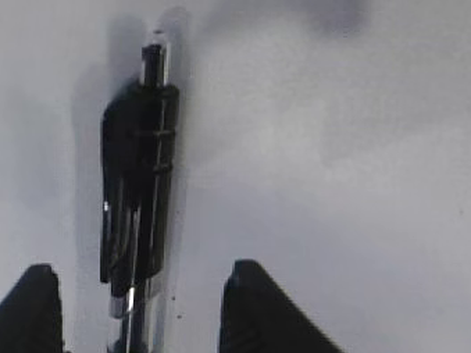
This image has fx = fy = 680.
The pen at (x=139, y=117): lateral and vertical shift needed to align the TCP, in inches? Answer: Right by 0.0 in and up by 0.8 in.
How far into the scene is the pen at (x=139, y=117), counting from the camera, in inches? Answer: 5.4 in.
